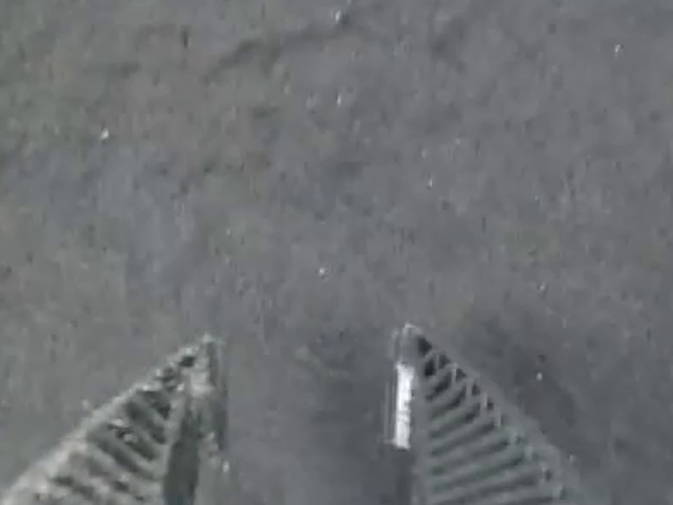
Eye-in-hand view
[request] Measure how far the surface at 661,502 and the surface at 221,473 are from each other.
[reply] about 9.0cm
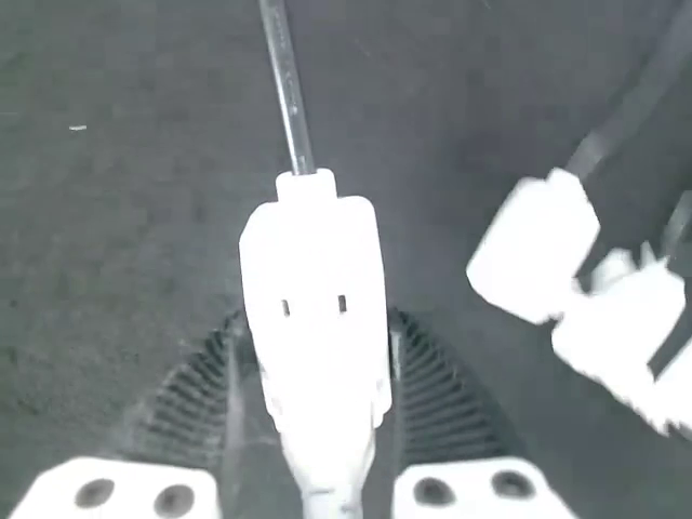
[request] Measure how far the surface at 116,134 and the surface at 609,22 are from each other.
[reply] about 19.7cm
